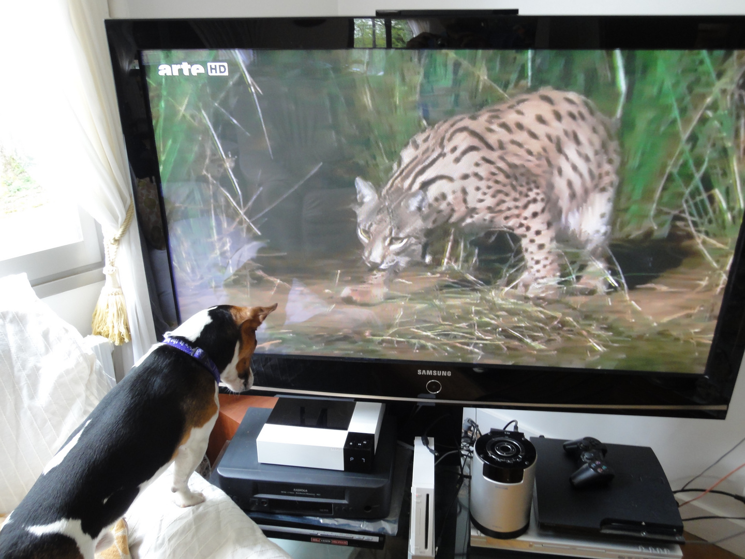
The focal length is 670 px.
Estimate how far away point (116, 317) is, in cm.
134.7
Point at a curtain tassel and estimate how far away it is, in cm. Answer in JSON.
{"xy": [113, 293], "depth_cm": 134.6}
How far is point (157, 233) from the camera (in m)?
1.177
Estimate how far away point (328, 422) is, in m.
1.208
